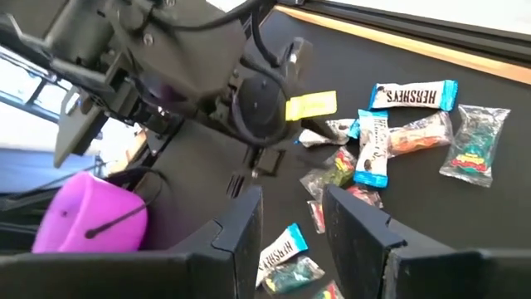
Is the gripper more to the left than the blue-edged packet at pixel (428, 95) is?
=> Yes
how much up/down does the arm need to go, in the gripper's frame, to face the blue-edged packet at pixel (428, 95) straight on
In inches, please.
=> Up by 0.4 inches
From the tips of the fingers, how far forward along the approach axis is the blue-edged packet at pixel (428, 95)? In inches, please.
=> 7.5 inches
